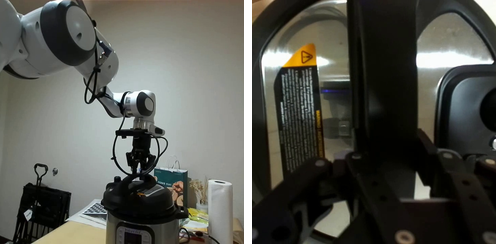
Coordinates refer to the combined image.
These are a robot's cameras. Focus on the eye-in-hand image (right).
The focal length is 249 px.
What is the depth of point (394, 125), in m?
0.145
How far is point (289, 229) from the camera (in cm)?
8.7
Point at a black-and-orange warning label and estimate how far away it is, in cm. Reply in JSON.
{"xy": [299, 118], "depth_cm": 18.6}
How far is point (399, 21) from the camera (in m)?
0.138
